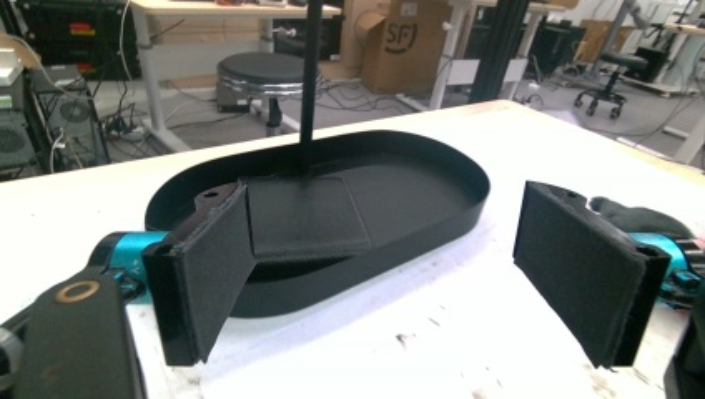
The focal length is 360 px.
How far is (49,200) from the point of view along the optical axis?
0.938 feet

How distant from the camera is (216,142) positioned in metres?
1.735

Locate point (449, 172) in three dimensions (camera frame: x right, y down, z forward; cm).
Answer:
(10.3, -2.9, 38.3)

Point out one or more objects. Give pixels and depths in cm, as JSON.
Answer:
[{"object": "thin black post", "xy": [311, 85], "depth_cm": 31.2}]

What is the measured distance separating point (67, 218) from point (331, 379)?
23.4cm

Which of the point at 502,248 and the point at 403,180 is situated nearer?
the point at 502,248

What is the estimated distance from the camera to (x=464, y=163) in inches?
14.58

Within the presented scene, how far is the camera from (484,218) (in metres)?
0.338

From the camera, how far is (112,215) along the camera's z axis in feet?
0.917

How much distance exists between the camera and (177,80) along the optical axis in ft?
7.144

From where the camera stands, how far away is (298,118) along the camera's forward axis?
2057 mm

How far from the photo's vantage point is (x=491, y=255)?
29.4cm

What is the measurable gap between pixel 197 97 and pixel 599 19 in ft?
11.920

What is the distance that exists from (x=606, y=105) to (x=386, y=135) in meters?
3.458

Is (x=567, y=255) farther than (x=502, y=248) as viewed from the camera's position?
No

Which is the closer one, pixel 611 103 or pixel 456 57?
pixel 456 57

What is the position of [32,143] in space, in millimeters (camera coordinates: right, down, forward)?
(-988, -172, 1104)

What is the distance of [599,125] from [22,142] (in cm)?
319.7
